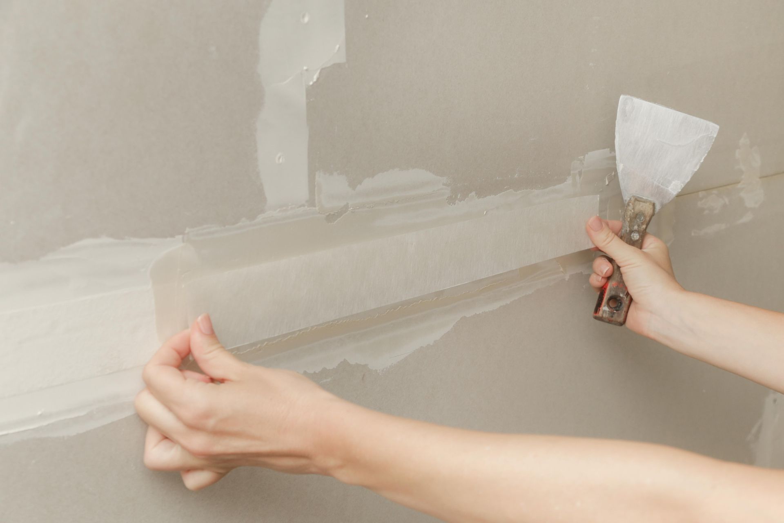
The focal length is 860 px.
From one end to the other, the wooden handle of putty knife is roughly 11.8 centimetres.
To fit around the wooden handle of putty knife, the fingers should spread 2.8 centimetres.
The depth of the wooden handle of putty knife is 78.7 centimetres.
